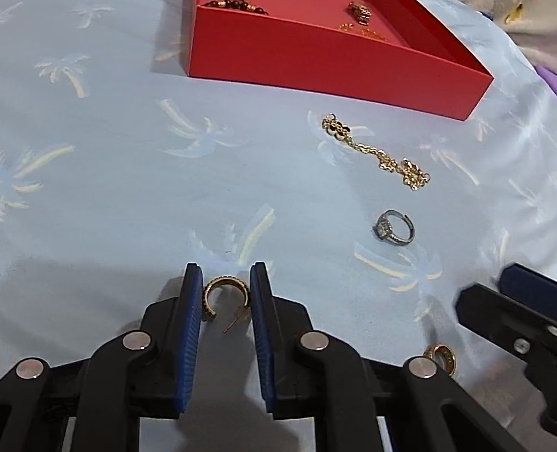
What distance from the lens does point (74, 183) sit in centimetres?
13.5

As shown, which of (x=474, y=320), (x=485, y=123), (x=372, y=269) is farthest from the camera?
(x=485, y=123)

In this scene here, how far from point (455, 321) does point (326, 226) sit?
0.08m

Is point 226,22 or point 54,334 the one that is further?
point 226,22

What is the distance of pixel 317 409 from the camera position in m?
0.07

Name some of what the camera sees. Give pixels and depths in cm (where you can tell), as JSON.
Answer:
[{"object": "pale blue sheet", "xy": [52, 164], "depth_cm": 13.6}, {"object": "red box", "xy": [340, 61], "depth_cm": 20.6}, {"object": "gold hoop earring", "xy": [219, 297]}]

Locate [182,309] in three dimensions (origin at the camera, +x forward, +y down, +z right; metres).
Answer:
(0.093, 0.023, -0.026)

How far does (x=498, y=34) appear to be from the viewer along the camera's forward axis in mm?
448

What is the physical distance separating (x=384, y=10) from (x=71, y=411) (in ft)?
1.52

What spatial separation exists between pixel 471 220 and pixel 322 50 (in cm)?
14.0

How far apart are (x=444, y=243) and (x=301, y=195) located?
0.09m

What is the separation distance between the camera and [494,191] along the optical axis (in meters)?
0.23

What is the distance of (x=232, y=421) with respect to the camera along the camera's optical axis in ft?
0.34

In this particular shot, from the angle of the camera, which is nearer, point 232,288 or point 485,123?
point 232,288

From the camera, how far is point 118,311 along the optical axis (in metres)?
0.11

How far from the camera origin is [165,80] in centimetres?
19.2

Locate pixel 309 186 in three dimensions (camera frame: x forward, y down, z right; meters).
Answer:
(0.174, -0.019, 0.015)

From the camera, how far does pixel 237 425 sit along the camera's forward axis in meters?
0.10
